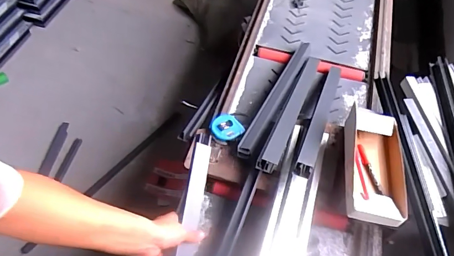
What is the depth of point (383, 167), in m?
0.691
